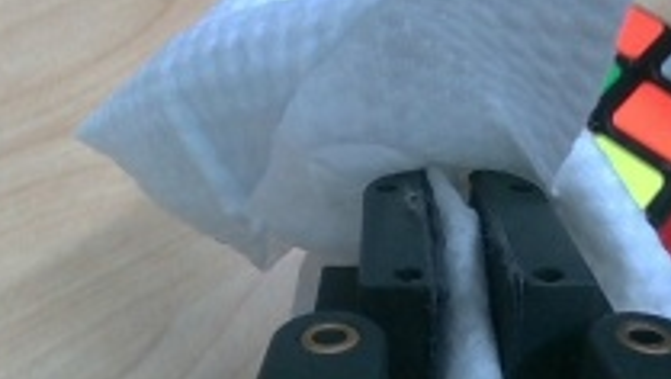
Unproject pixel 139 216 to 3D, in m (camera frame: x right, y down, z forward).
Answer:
(-0.047, 0.007, 0.171)

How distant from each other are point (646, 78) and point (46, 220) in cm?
13.7

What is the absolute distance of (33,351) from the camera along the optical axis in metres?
0.150

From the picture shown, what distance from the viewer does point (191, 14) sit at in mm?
216

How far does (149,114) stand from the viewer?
98mm

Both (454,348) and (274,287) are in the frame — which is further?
(274,287)

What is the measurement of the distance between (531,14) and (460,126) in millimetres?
16

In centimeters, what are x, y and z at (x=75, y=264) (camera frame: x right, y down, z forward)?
(-5.9, 1.7, 16.3)

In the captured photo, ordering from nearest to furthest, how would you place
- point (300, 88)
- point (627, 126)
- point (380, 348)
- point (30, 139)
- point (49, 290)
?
point (380, 348) → point (300, 88) → point (627, 126) → point (49, 290) → point (30, 139)

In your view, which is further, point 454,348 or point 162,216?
point 162,216

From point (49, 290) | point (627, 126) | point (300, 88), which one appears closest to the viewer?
point (300, 88)

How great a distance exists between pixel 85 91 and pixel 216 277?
0.070 m

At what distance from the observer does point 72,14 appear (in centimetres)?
21.4

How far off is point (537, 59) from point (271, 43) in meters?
0.032

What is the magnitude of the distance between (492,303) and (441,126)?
0.075ft

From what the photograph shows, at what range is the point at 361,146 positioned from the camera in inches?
3.54

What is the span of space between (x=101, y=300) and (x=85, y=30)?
0.091 metres

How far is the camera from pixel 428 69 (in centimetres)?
8.2

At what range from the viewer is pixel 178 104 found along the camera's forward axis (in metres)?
0.095

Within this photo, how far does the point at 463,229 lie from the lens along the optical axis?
0.086 meters

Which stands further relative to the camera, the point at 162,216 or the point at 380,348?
the point at 162,216

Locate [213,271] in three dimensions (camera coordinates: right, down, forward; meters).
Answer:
(-0.028, 0.019, 0.163)

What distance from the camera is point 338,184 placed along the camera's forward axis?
94mm
